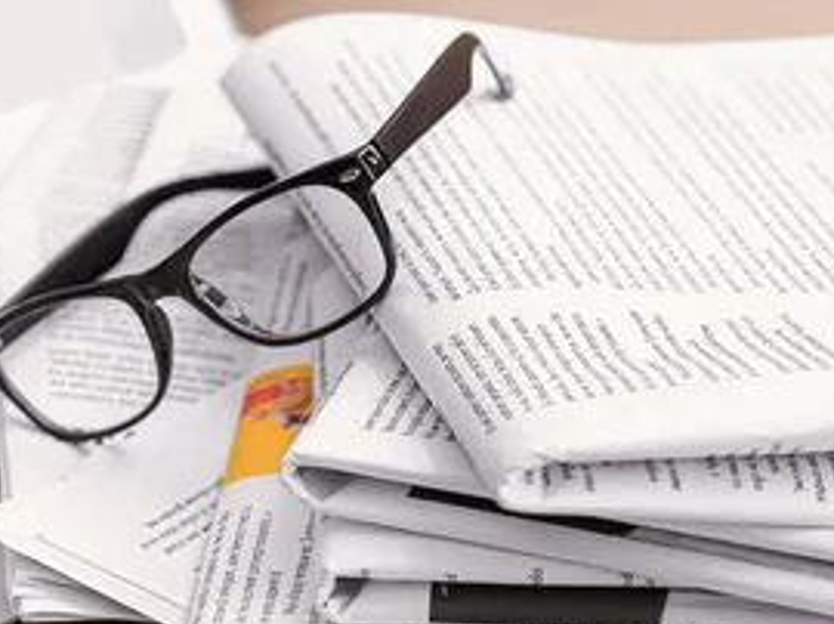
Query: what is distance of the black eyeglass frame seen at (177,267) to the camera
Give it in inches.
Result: Approx. 27.5 inches.
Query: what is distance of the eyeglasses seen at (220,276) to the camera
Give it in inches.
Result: Approx. 29.8 inches.
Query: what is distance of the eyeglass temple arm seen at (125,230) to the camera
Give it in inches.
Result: Approx. 29.8 inches.
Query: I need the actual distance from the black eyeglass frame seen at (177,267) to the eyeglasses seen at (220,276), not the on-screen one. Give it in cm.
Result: Approx. 5.9 centimeters.
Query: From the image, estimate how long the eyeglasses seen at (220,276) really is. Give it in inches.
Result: Approx. 6.1 inches.
